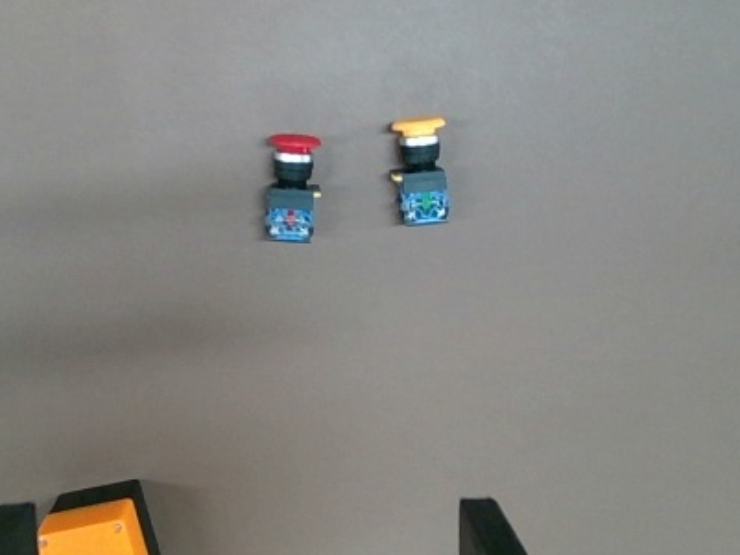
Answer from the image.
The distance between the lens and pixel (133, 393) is 56.4 centimeters.
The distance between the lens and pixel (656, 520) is 64.2 centimeters.
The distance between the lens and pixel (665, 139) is 56.4 centimeters.
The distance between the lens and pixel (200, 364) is 56.5 centimeters.
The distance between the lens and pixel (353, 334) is 57.3 centimeters.
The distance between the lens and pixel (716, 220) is 58.4 centimeters.
